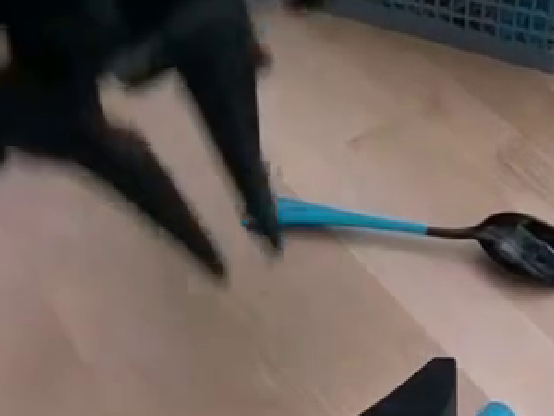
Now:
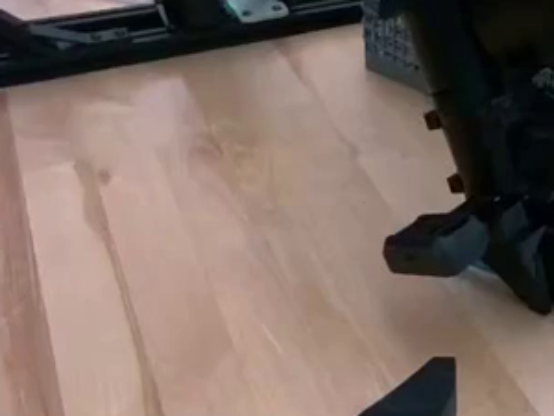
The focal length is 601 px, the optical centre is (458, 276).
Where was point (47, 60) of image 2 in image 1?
out of view
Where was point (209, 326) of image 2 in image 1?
[47, 341]
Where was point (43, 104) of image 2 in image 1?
out of view
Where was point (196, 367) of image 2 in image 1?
[38, 395]
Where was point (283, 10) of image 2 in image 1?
out of view
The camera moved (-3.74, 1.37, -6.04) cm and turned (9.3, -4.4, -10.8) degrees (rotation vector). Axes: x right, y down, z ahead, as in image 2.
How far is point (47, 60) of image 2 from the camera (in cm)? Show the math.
In image 1: out of view, so can't triangulate
Depth ≈ 51.1 cm
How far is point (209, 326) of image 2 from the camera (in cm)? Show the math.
In image 1: (47, 341)
Lens distortion: small
With the camera's turn undone = (47, 341) rotated by (-9.3, 4.4, 10.8) degrees = (90, 363)
Parallax in x = 90 − 209 = -119 px
Pixels from centre = 90 − 458 = -368 px
Depth = (focal length × move right − pixels from centre × move ahead) ÷ parallax = (601 × (-3.74) − (-368) × (-6.04)) ÷ (-119) = (-2247.74 − 2222.72) ÷ (-119) = -4470.46 ÷ (-119) = 37.6 cm
